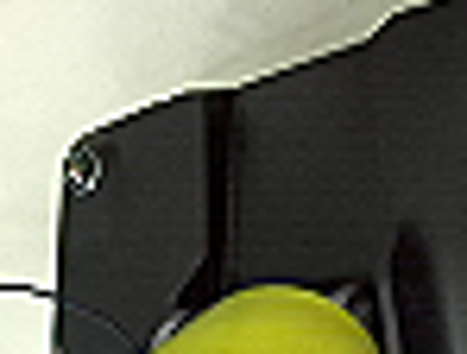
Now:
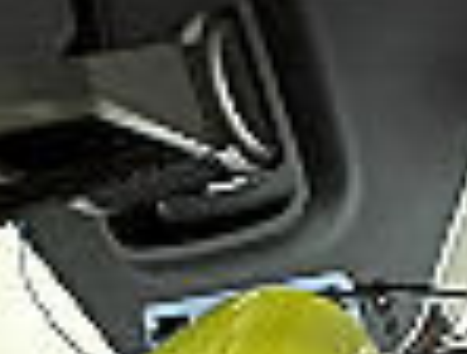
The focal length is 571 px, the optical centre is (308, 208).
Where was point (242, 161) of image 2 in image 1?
out of view
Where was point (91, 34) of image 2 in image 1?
[216, 264]
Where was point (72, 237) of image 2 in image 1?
out of view
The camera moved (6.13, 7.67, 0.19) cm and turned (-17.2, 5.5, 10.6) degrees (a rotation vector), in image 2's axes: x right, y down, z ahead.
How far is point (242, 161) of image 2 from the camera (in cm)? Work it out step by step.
In image 1: out of view, so can't triangulate
Estimated depth ~ 40.6 cm
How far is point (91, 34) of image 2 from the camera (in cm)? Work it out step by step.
In image 1: (216, 264)
Lens distortion: small
Without the rotation = (216, 264) rotated by (17.2, -5.5, -10.6) degrees = (153, 113)
Shift in y = 113 - 34 = 79 px
Pixels from centre = 113 - 208 = -95 px
Depth = (focal length * move down - pixels from centre * move ahead) / shift = (571 * 7.67 - (-95) * 0.19) / 79 = (4379.57 - (-18.05)) / 79 = 4397.62 / 79 = 55.7 cm
